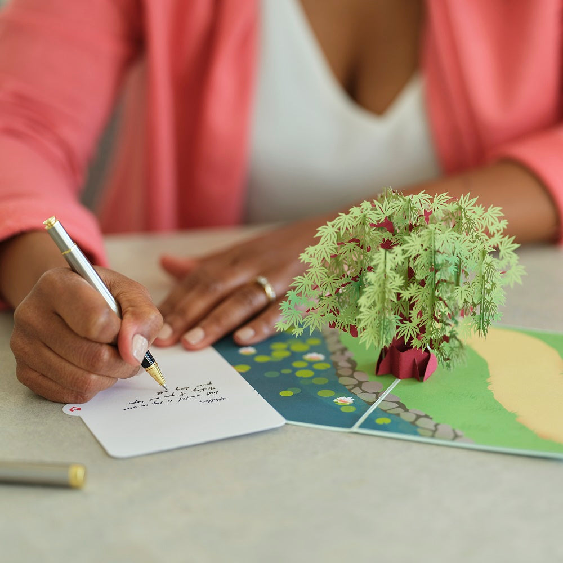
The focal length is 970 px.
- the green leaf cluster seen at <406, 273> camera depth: 23.0 inches
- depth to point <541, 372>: 24.9 inches
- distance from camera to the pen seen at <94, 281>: 22.7 inches
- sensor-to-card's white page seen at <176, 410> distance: 23.3 inches
